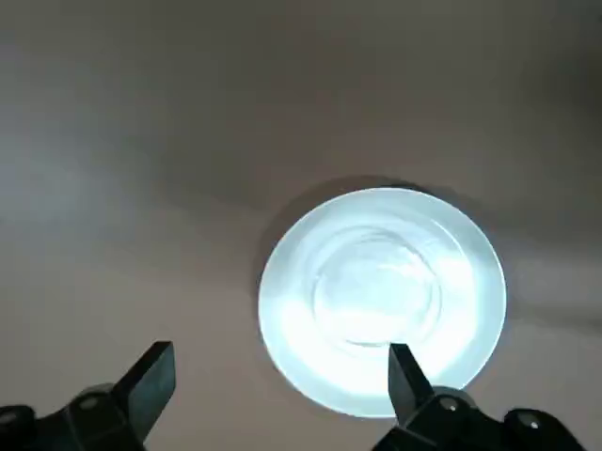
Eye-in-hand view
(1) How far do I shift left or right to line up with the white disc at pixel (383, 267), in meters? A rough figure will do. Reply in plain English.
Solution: For the fingers to line up with the white disc at pixel (383, 267), the hand should shift 0.07m right.
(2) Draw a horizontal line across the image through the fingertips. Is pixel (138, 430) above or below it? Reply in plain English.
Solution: Pixel (138, 430) appears below the fingertips in the image.
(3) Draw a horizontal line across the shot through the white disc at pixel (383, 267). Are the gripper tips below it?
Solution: Yes.
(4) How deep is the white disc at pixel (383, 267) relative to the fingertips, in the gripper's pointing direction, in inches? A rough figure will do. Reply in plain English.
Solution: Along where the gripper points, the separation between its tips and the white disc at pixel (383, 267) is 5in.
